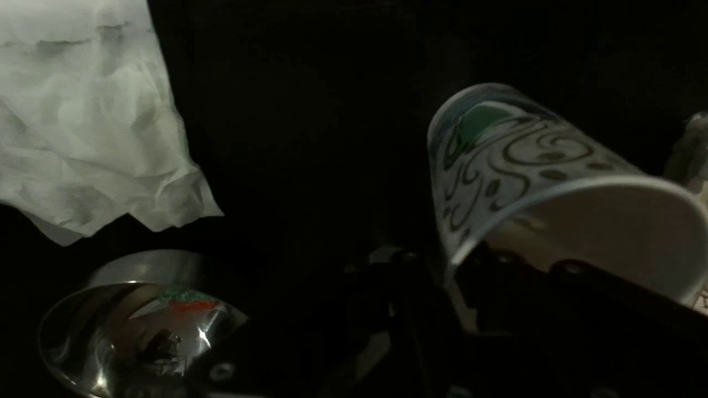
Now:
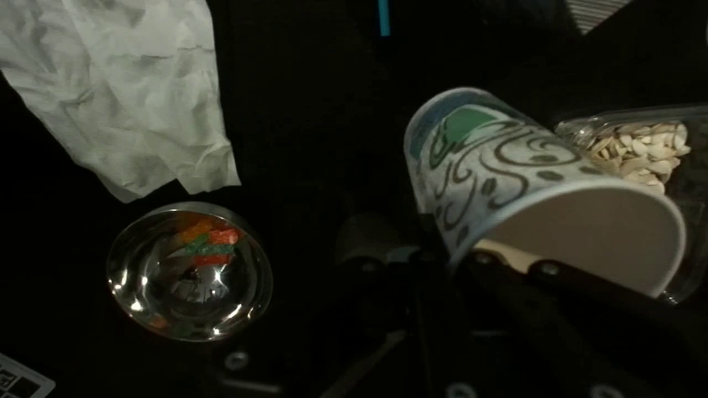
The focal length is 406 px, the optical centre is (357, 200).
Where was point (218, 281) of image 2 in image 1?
[202, 338]
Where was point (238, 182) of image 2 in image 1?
[219, 212]
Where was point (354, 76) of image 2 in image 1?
[384, 57]
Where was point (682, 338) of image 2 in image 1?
on the gripper
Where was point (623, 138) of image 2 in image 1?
out of view
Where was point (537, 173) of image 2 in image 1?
moved
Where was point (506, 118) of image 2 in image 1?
moved
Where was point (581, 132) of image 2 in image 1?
out of view
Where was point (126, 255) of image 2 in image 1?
[68, 332]
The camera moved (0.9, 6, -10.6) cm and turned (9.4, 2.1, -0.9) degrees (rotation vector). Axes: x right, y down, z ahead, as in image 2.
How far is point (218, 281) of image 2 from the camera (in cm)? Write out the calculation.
Match in image 1: (202, 338)
Lens distortion: small
With the camera's turn undone = (202, 338) rotated by (-9.4, -2.1, 0.9) degrees = (169, 417)
Disparity in y = 417 − 281 = 136 px
Pixels from centre = 417 − 200 = 217 px
Depth = (focal length × move down − pixels from centre × move ahead) ÷ disparity = (406 × 6 − 217 × (-10.6)) ÷ 136 = (2436 − (-2300.2)) ÷ 136 = 4736.2 ÷ 136 = 34.8 cm
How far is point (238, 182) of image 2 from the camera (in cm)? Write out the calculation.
Match in image 1: (219, 212)
Lens distortion: small
With the camera's turn undone = (219, 212) rotated by (-9.4, -2.1, 0.9) degrees = (199, 278)
Disparity in y = 278 − 182 = 96 px
Pixels from centre = 278 − 200 = 78 px
Depth = (focal length × move down − pixels from centre × move ahead) ÷ disparity = (406 × 6 − 78 × (-10.6)) ÷ 96 = (2436 − (-826.8)) ÷ 96 = 3262.8 ÷ 96 = 34.0 cm
